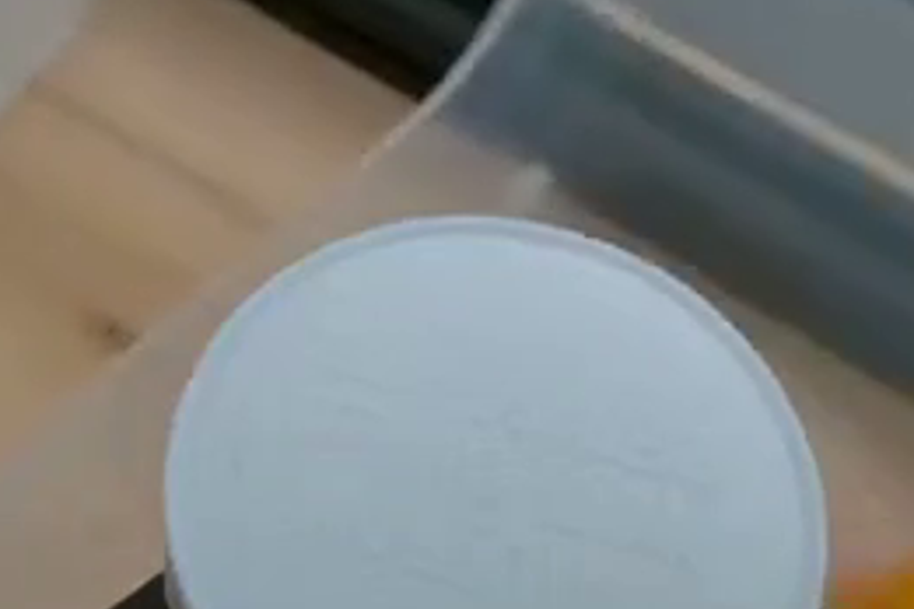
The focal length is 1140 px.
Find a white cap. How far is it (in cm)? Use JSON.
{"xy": [495, 519], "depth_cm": 7.7}
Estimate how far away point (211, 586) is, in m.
0.074
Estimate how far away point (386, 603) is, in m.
0.074
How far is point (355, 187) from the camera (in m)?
0.190
